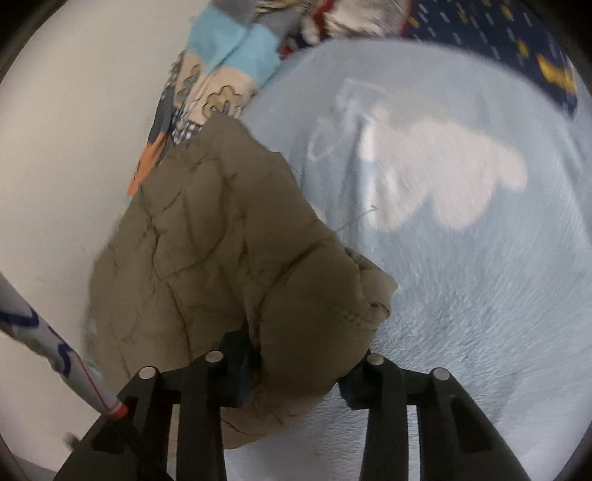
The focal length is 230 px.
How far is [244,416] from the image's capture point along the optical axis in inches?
3.62

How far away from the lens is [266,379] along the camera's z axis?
8.9 cm

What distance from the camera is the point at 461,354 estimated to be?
0.086 m

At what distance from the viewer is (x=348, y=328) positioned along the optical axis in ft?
0.254

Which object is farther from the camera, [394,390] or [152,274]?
[152,274]

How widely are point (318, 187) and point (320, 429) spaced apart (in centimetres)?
19.3

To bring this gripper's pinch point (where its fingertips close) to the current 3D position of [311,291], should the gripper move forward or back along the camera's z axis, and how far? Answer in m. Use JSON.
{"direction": "back", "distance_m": 0.044}

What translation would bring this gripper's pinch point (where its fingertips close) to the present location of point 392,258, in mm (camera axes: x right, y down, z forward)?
(59, -35, 1)

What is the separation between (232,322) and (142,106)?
0.934 metres

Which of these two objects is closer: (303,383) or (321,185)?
(303,383)

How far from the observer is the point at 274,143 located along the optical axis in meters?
0.277

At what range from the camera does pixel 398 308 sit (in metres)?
0.120

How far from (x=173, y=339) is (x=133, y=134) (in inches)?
36.24

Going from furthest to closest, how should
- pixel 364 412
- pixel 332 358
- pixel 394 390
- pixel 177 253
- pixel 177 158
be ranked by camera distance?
pixel 177 158 > pixel 177 253 > pixel 364 412 > pixel 332 358 > pixel 394 390

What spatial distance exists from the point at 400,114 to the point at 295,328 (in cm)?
19.0

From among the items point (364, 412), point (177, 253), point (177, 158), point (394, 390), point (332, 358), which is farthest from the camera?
point (177, 158)

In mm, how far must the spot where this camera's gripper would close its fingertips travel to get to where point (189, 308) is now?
67

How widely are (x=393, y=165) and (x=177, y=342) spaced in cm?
19.0

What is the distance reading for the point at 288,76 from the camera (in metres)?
0.346

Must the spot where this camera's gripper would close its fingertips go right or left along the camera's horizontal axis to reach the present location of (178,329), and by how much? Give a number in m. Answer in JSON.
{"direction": "left", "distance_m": 0.075}

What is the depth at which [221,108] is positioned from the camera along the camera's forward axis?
358mm

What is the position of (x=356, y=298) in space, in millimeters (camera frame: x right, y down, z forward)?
(23, 16, 79)

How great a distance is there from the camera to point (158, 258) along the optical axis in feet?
0.513

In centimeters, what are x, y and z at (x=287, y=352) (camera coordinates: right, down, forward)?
(-0.2, 3.9, 8.4)

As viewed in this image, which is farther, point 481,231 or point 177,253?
point 177,253

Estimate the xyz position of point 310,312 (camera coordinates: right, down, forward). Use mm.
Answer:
(6, 21, 83)

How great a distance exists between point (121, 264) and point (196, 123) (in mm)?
313
